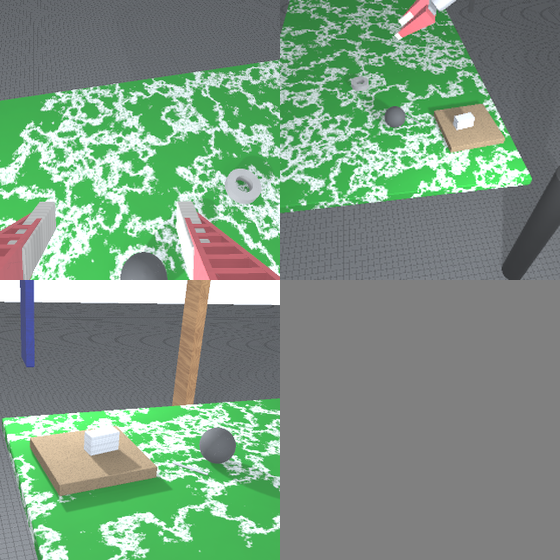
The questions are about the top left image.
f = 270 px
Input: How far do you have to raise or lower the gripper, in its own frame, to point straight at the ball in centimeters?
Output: 19.3 cm down.
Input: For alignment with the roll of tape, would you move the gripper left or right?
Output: Right.
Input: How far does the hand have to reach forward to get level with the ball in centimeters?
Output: 19.0 cm.
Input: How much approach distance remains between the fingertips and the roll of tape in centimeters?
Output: 32.6 cm.
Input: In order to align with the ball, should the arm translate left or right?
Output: Right.
